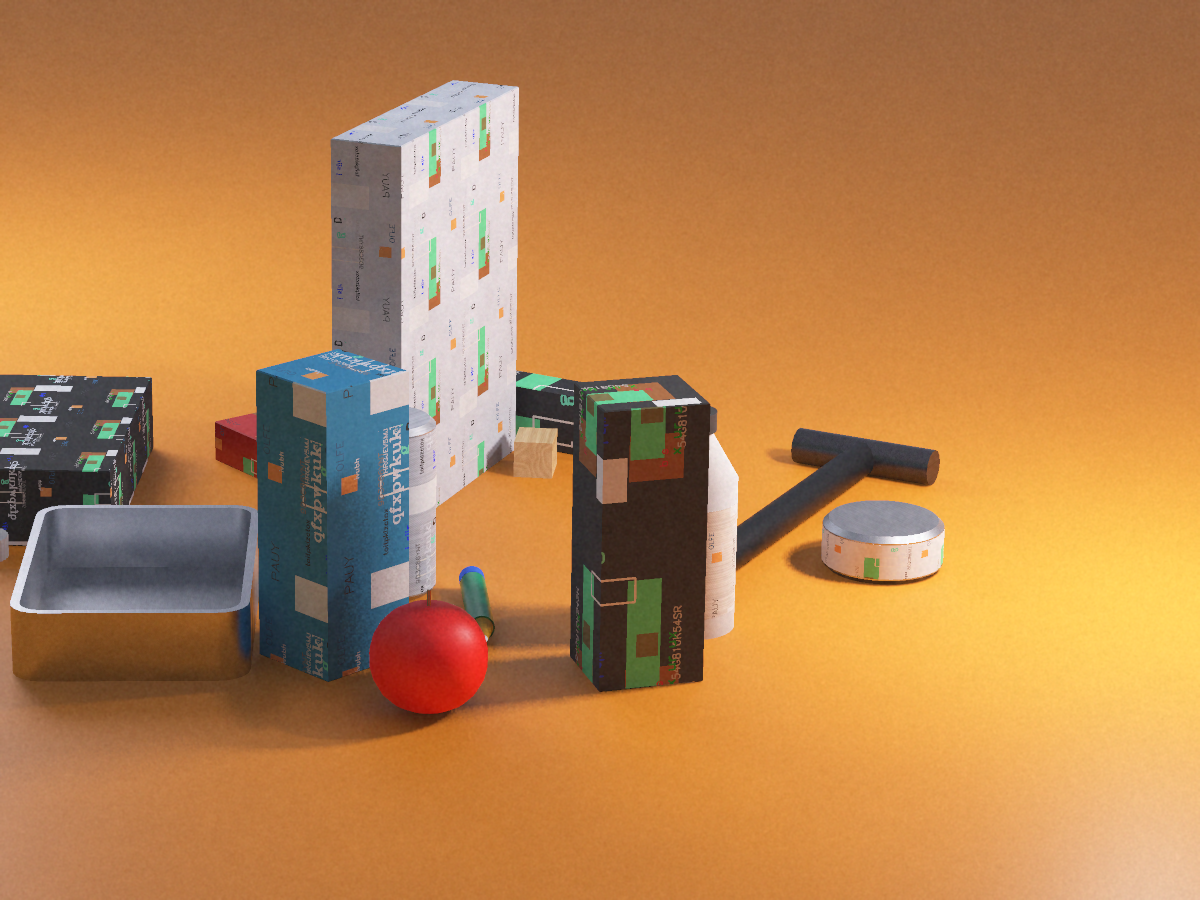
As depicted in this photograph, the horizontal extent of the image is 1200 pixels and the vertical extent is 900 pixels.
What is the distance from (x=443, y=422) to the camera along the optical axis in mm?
2588

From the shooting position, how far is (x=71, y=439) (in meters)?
2.554

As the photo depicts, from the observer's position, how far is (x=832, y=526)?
247.3cm

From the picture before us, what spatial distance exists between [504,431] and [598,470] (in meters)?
0.482

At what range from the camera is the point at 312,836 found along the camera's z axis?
6.722 ft

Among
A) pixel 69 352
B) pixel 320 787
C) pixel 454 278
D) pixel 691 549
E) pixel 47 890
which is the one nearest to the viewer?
pixel 47 890

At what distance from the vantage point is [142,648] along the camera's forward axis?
226.3 cm

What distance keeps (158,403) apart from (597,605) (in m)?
0.685

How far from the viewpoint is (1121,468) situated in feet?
8.896

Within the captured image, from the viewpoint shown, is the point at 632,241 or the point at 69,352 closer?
the point at 69,352

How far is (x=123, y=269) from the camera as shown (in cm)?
320.3

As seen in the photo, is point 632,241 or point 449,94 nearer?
point 449,94

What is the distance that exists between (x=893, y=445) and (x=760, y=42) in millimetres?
1606

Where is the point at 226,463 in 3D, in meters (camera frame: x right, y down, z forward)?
(-0.281, 0.010, 2.682)

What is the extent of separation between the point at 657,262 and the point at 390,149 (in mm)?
824

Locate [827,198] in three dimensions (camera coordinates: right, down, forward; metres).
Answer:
(0.223, -0.247, 3.494)

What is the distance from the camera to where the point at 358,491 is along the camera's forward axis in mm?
2252
